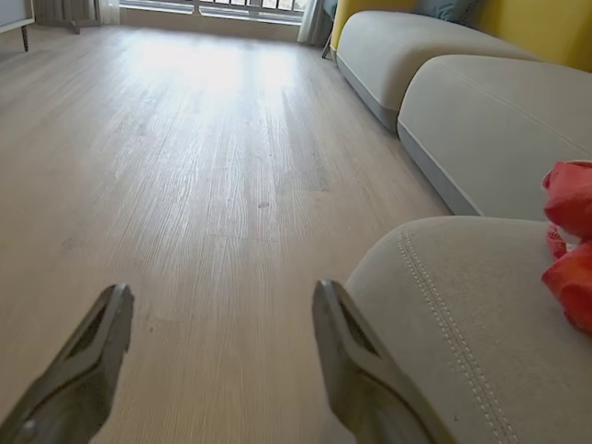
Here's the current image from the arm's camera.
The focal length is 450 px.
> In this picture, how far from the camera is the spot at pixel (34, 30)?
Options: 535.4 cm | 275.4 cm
275.4 cm
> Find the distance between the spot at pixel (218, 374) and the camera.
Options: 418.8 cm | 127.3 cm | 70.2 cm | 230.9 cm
70.2 cm
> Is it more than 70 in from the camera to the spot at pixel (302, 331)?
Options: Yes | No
No
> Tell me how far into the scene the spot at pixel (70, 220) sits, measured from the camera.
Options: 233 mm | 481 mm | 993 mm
993 mm
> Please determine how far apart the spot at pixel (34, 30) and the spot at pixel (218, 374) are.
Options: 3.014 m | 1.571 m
3.014 m
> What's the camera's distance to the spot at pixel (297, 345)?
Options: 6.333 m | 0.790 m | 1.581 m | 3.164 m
0.790 m
